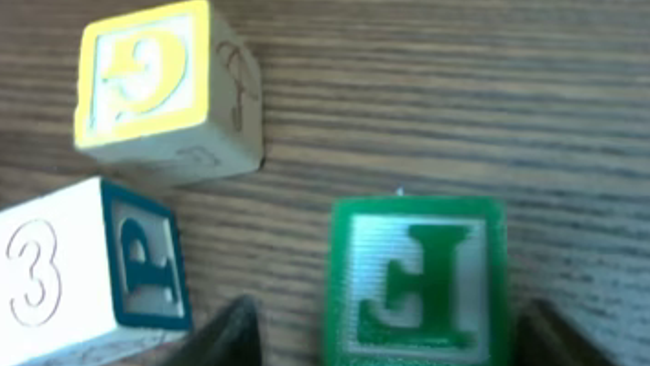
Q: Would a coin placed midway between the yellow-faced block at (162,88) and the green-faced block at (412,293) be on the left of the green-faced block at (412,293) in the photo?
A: yes
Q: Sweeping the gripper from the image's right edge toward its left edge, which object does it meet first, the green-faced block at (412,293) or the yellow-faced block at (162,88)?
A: the green-faced block
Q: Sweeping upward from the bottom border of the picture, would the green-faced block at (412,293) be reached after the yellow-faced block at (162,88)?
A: no
